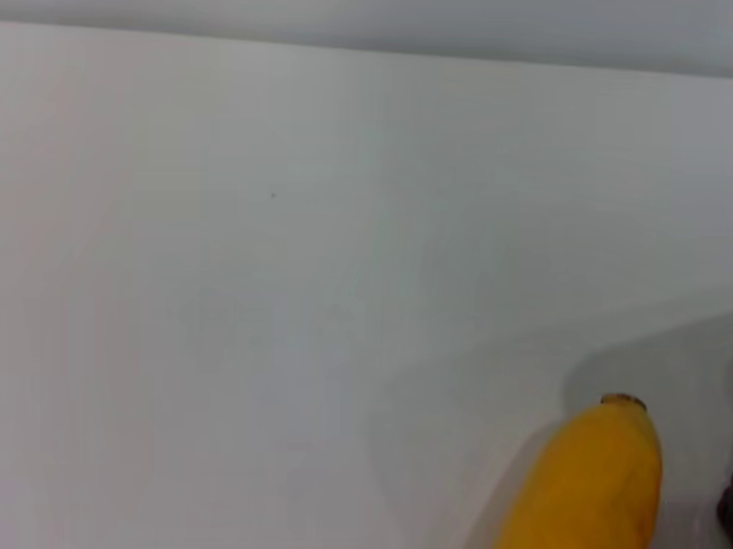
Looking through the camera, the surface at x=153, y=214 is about 12 inches away.
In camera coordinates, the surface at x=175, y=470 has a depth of 10 inches.
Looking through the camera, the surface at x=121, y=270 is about 12 inches away.
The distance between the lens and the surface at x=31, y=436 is 10 inches.
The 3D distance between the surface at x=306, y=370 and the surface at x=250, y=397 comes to 1 inch.
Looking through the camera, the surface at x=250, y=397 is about 11 inches away.
